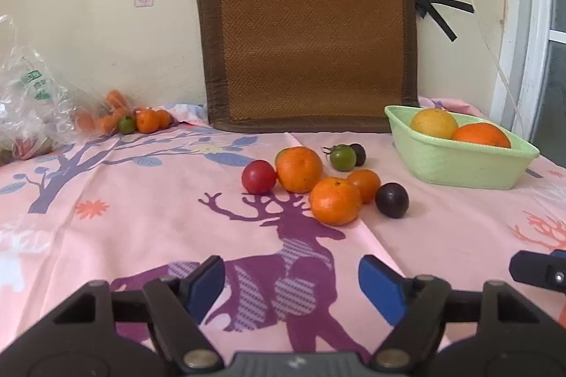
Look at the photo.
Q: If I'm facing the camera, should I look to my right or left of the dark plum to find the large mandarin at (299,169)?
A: right
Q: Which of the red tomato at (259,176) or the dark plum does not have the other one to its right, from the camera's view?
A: the dark plum
